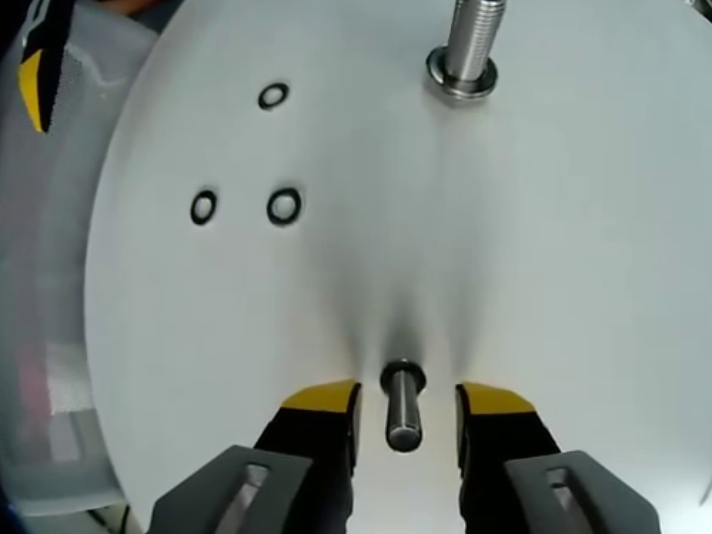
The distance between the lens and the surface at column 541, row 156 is 4.9 in.
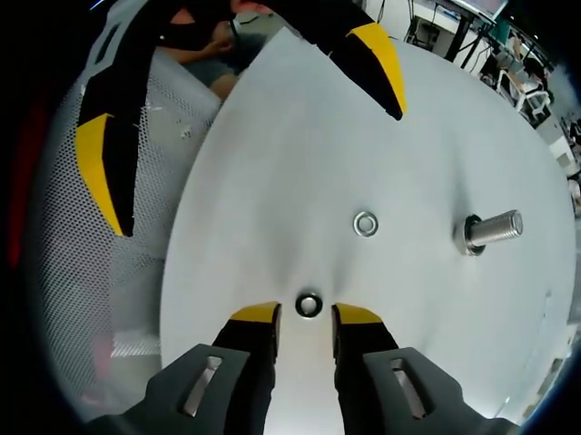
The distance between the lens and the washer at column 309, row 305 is 5.0 in.
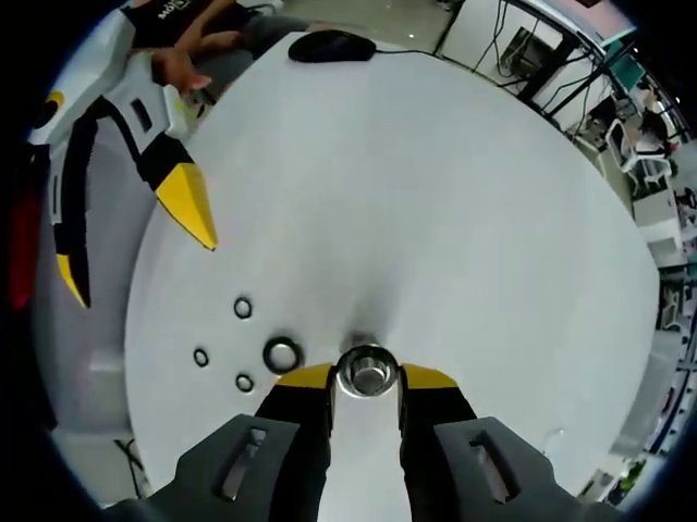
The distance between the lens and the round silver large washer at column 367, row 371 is 4.5 in.
